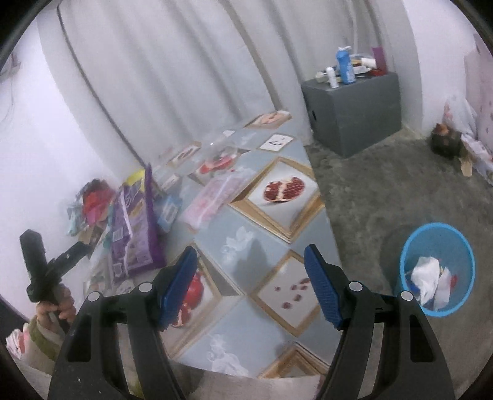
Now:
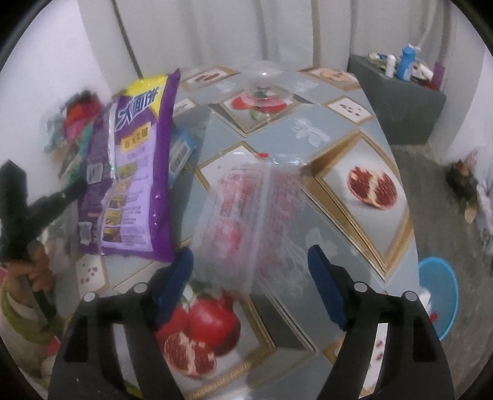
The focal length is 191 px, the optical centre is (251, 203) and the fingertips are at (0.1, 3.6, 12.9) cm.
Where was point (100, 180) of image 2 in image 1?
[122, 237]
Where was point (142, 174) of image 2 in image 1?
[143, 226]
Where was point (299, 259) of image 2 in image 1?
[232, 245]
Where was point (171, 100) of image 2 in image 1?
[149, 183]
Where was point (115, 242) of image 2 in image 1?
[134, 264]
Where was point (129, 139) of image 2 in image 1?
[134, 210]
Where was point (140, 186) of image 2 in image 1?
[143, 232]
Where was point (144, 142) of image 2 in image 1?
[142, 209]
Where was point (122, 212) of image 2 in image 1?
[136, 248]
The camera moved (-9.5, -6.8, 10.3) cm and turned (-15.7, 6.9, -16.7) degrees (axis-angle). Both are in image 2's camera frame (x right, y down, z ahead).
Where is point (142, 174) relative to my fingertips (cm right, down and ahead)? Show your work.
Same point in image 1: (143, 226)
Lens distortion: large, but it has little effect on this depth
With the camera's turn undone = (143, 226) rotated by (15.7, -6.9, 16.7) degrees = (112, 134)
Shift in y = 134 − 174 = -40 px
Pixels from centre = 134 − 203 = -69 px
Depth = (focal length × move down − pixels from centre × move ahead) / shift = (191 × (-6.8) − (-69) × 10.3) / (-40) = (-1298.8 − (-710.7)) / (-40) = -588.1 / (-40) = 14.7 cm
Right of the camera ≈ -9.7 cm
Down from the camera ≈ -2.5 cm
Offset = (right, down, depth) − fingertips = (-9.7, -2.5, 14.7) − (0.1, 3.6, 12.9) = (-9.8, -6.1, 1.8) cm
Is that point where the fingertips would close? no
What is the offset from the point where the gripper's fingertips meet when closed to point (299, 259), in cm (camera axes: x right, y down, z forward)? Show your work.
Same point in image 1: (232, 245)
Lens distortion: small
With the camera's turn undone = (232, 245) rotated by (15.7, -6.9, 16.7) degrees = (205, 182)
Shift in x = 205 − 299 = -94 px
Pixels from centre = 205 − 251 = -46 px
Depth = (focal length × move right − pixels from centre × move ahead) / shift = (191 × (-9.5) − (-46) × 10.3) / (-94) = (-1814.5 − (-473.8)) / (-94) = -1340.7 / (-94) = 14.3 cm
Right of the camera ≈ 3.7 cm
Down from the camera ≈ 4.4 cm
Offset = (right, down, depth) − fingertips = (3.7, 4.4, 14.3) − (0.1, 3.6, 12.9) = (3.6, 0.8, 1.4) cm
Is that point where the fingertips would close? maybe
